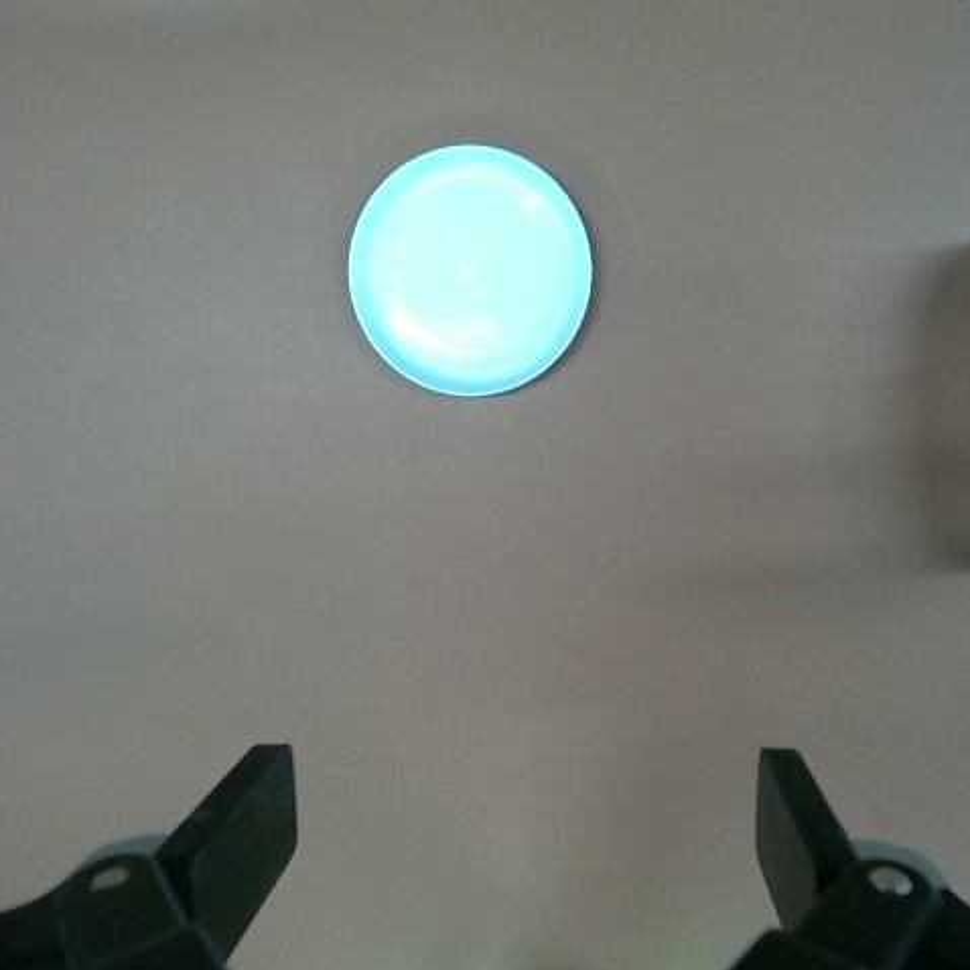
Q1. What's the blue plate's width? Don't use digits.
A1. seven inches

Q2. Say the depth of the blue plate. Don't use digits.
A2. twenty-four inches

